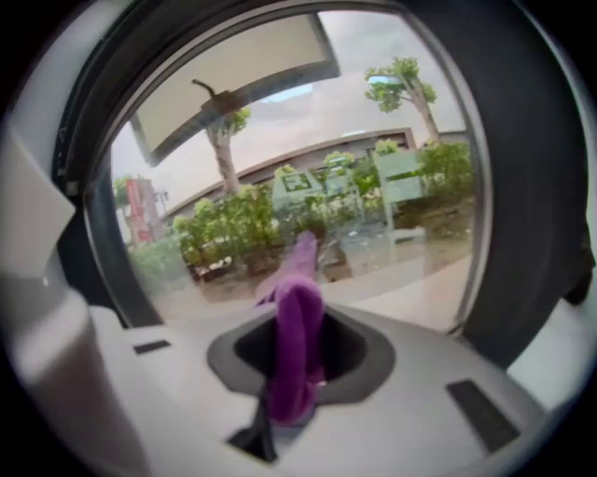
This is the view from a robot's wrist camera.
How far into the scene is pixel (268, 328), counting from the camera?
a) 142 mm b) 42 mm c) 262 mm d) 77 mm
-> d
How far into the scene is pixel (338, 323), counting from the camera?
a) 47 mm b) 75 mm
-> b
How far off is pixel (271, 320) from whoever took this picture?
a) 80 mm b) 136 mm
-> a
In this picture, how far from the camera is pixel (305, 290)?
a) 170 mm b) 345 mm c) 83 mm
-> c
